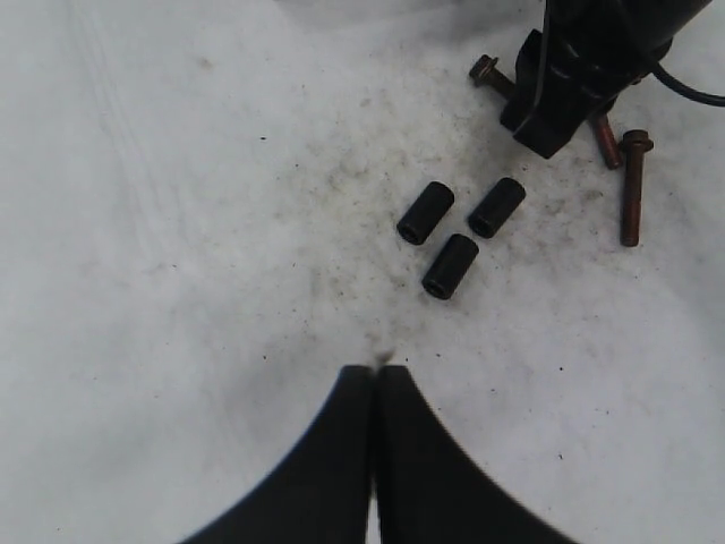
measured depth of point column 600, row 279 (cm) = 33
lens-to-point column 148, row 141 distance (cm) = 29
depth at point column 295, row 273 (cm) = 29
